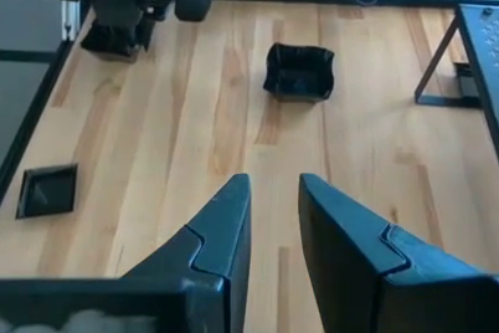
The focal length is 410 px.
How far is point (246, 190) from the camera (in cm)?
9.4
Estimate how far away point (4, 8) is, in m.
1.980
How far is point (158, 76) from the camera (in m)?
0.574
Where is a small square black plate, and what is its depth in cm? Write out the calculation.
Location: (50, 183)
Endpoints: (20, 194), (74, 188)
Apparent size = √((74 - 20)² + (194 - 188)²) = 54 px
True size ≈ 6.1 cm
Depth = focal length × true size / apparent size = 410 × 6.1 / 54 = 46.3 cm
